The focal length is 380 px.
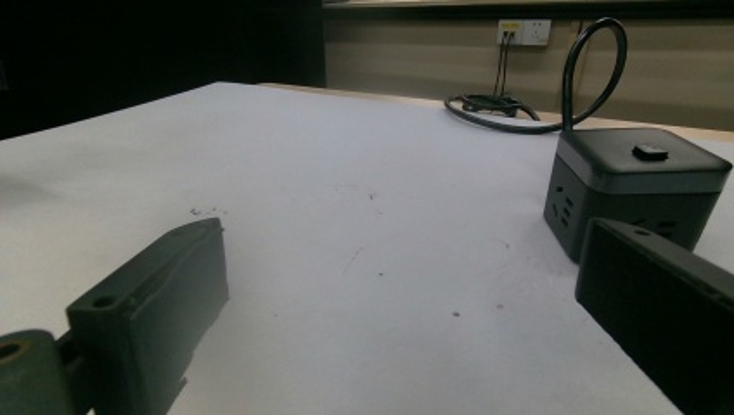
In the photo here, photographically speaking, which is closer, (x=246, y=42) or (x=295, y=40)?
(x=246, y=42)

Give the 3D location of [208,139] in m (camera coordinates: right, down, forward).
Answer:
(-0.173, -0.075, 0.412)

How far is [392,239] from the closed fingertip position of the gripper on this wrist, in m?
0.120

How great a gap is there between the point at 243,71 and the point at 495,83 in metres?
0.922

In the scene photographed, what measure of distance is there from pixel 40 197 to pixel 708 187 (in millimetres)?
447

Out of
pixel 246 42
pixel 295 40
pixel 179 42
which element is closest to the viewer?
pixel 179 42

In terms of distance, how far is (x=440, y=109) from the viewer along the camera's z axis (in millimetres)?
451

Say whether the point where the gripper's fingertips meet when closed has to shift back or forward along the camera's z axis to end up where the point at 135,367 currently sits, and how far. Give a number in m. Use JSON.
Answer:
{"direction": "back", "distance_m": 0.053}

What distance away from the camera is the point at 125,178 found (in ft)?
1.095

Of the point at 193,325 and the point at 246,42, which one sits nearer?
the point at 193,325

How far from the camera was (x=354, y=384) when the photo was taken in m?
0.148

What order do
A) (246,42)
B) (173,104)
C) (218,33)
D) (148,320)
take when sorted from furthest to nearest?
(246,42) > (218,33) > (173,104) > (148,320)

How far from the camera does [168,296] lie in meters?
0.067

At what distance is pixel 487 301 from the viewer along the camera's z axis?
181 millimetres

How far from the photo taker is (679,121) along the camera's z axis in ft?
3.980

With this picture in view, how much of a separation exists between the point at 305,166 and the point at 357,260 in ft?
0.472

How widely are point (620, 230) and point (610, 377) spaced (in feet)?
0.340

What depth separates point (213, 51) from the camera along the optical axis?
107.0 centimetres

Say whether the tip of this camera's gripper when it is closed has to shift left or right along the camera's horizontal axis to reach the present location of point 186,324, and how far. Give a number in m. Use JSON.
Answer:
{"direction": "left", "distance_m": 0.044}

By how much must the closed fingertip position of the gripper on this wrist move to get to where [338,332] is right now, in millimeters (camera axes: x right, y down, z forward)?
(-22, 51, 59)

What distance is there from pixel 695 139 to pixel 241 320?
40.7 centimetres

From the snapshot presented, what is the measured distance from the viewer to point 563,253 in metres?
0.209

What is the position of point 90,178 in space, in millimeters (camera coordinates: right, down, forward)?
(-249, -25, 337)

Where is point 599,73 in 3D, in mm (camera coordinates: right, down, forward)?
(789, -452, 1263)

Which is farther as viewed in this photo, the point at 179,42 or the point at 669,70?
the point at 669,70

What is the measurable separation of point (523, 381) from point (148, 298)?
137 mm

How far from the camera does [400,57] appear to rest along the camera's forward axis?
157.8 cm
